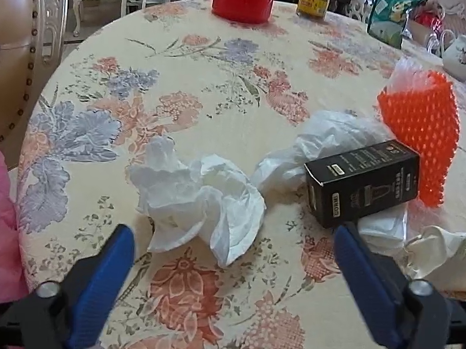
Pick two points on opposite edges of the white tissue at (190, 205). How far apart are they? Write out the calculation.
True span ≈ 7.9 cm
Opposite edges: (135, 185), (257, 230)
Span in pixels = √((257 - 135)² + (230 - 185)²) = 130 px
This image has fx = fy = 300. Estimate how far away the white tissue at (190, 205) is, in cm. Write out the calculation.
Depth = focal length × true span / span in pixels = 300 × 7.9 / 130 = 18.2 cm
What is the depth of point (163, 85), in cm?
34.8
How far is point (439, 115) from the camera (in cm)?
20.9
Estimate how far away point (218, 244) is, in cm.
15.7
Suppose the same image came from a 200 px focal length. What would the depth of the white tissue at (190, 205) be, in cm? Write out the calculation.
Depth = focal length × true span / span in pixels = 200 × 7.9 / 130 = 12.2 cm
